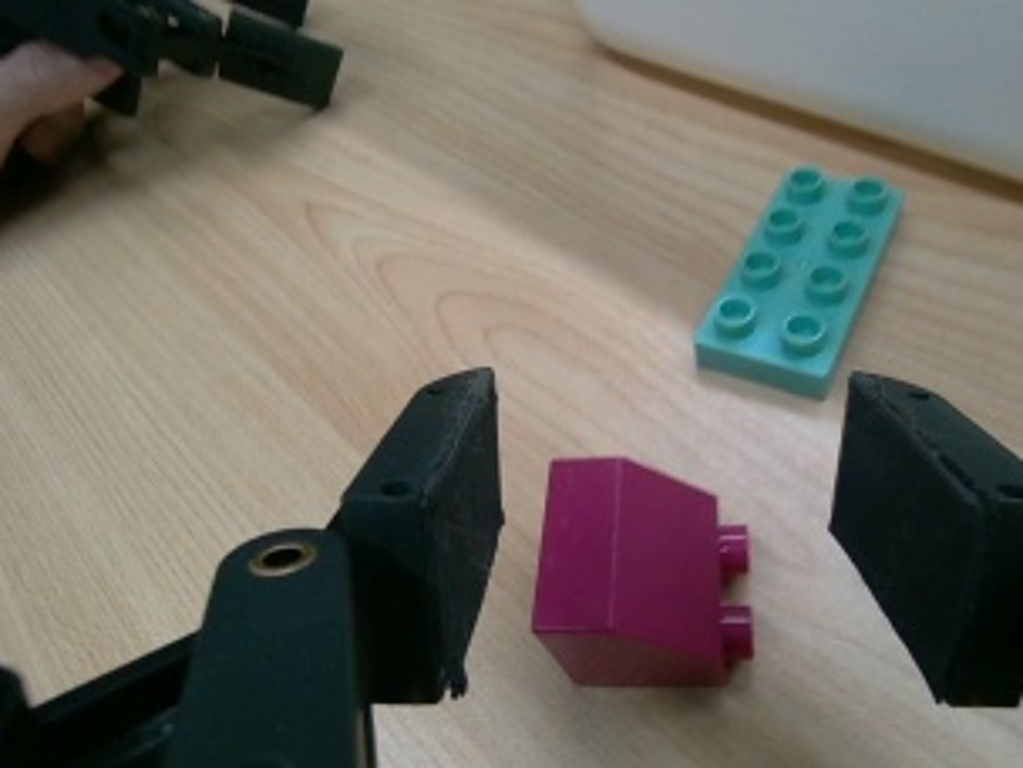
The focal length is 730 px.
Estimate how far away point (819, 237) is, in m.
0.18
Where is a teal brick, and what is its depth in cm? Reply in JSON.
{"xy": [772, 331], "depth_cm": 16.7}
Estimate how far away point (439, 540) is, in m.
0.07
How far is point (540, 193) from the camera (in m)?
0.23
